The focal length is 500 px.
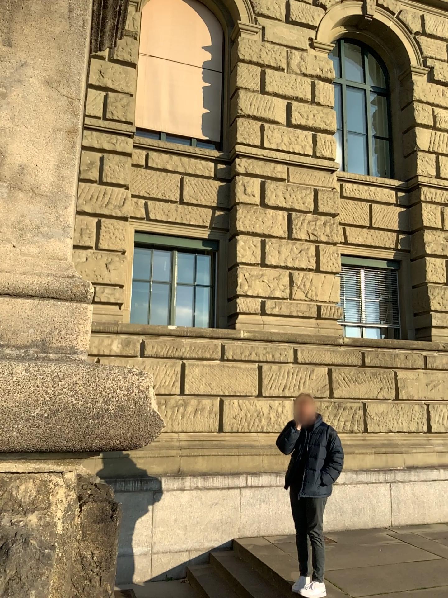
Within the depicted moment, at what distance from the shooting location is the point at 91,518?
3.12 ft

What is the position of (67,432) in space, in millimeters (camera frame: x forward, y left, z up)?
(808, 252, -227)

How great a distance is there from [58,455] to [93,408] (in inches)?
7.0

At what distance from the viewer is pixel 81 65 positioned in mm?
1136

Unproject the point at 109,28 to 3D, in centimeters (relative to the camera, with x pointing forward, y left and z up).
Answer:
(150, 34, 80)

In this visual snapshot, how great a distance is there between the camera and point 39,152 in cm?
106

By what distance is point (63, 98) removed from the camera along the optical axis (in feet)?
3.60

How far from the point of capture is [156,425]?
0.85 meters

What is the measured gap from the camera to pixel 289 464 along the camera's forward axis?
4.96m

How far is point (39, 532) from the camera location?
85 centimetres

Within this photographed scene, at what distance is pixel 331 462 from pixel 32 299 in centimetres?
437

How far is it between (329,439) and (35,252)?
4.34 metres

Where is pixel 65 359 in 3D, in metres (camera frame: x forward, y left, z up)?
(0.88, 0.28, -0.12)

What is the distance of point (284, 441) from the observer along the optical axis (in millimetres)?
4984

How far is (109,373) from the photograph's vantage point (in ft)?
2.75
